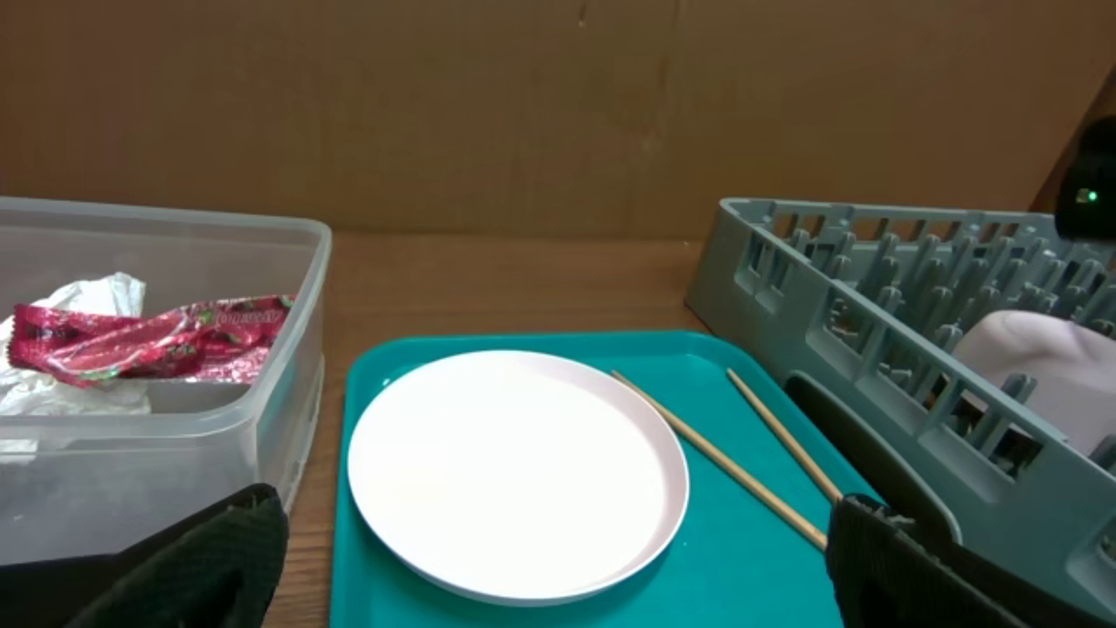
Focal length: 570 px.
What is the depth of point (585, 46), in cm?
55.4
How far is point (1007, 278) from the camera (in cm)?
63.4
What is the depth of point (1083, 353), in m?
0.354
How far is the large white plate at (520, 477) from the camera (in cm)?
31.0
